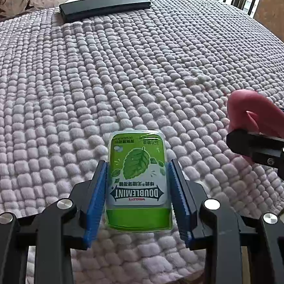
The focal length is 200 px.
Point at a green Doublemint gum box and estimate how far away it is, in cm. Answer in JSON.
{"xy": [136, 181], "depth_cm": 10.5}
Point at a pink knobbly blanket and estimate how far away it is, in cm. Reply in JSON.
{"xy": [73, 90], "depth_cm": 19.3}
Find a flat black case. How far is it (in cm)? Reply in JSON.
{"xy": [103, 7], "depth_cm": 29.5}
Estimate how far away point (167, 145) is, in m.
0.162
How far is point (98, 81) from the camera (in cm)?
20.0
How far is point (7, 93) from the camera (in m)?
0.186
